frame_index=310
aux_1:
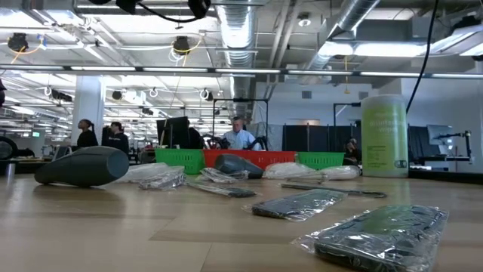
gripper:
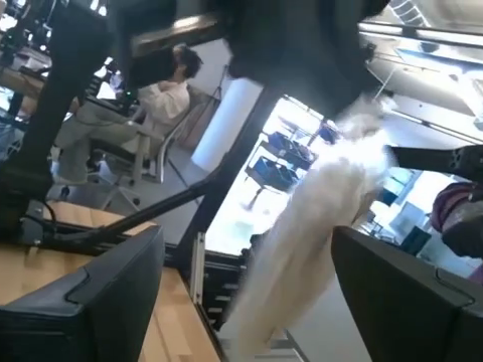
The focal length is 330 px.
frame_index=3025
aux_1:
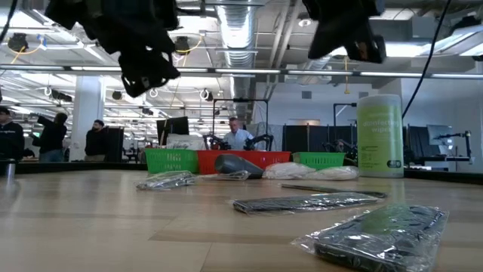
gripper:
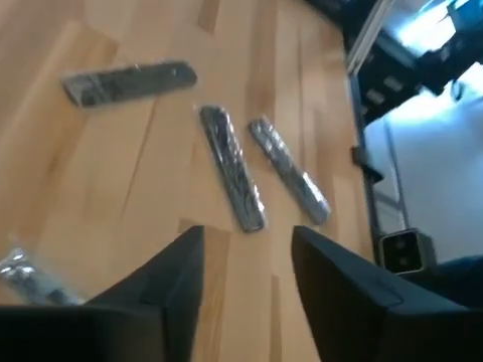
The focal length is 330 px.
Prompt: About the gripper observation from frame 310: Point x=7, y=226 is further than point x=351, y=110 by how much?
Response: 372 mm.

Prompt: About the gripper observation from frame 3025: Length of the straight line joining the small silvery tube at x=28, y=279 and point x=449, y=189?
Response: 3009 mm or so.

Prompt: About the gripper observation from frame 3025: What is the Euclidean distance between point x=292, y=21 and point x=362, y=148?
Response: Close to 218 mm.

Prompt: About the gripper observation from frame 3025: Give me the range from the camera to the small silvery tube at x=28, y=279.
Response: Depth: 179 mm.

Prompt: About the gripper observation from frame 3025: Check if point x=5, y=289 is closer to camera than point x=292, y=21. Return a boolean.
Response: true

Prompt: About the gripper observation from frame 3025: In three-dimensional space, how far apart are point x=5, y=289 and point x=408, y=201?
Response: Best guess: 2403 mm.

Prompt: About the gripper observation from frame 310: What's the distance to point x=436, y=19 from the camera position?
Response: The camera is 3354 mm from point x=436, y=19.

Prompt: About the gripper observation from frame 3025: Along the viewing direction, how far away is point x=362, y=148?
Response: The depth is 440 mm.

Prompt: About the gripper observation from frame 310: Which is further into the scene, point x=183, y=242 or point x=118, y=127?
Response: Point x=118, y=127 is farther.

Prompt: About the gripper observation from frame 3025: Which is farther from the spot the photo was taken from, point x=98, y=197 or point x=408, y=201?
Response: Point x=408, y=201, by depth.

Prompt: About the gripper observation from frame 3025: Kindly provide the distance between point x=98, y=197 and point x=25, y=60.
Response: Best guess: 118 mm.

